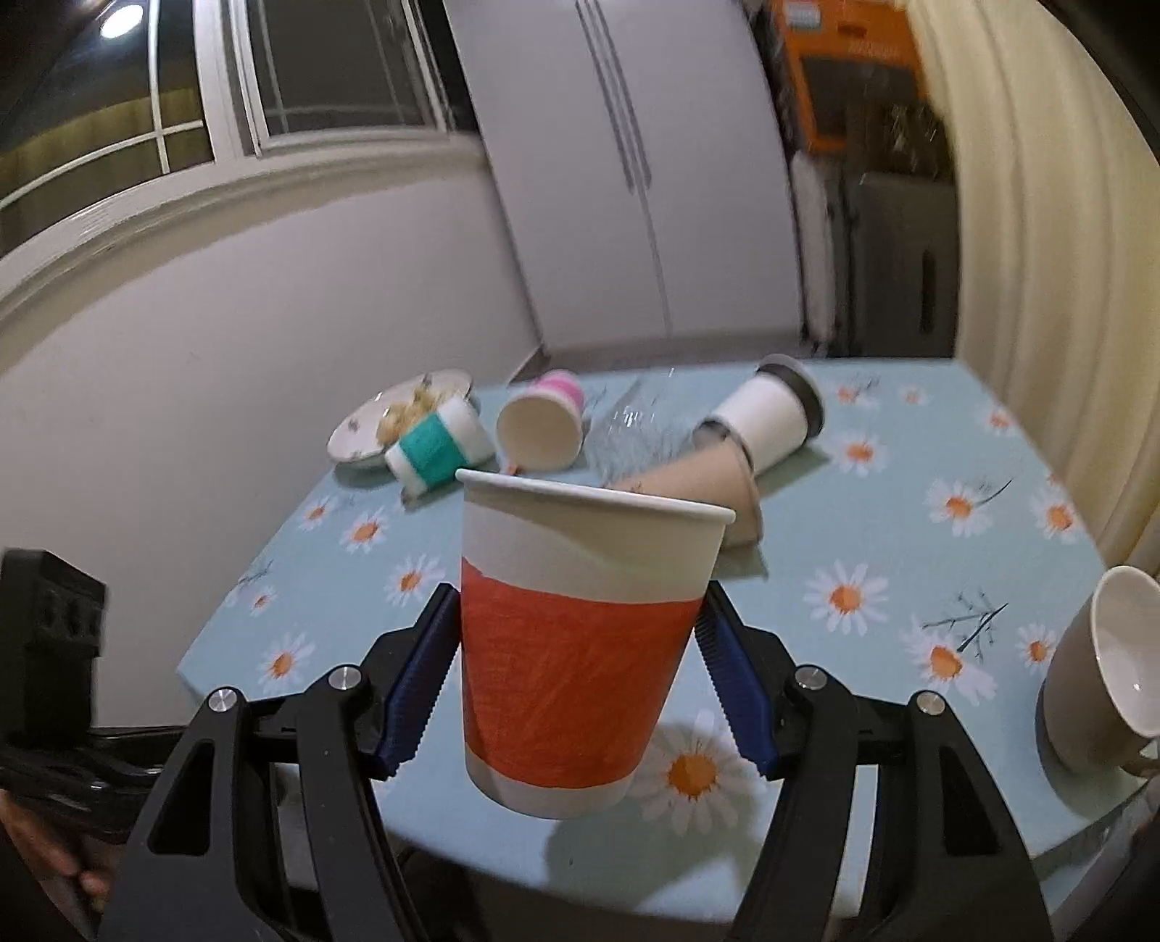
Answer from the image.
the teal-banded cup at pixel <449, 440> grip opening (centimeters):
6.1
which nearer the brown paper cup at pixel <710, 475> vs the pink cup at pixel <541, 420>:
brown paper cup
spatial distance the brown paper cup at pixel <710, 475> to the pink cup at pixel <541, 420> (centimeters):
17.3
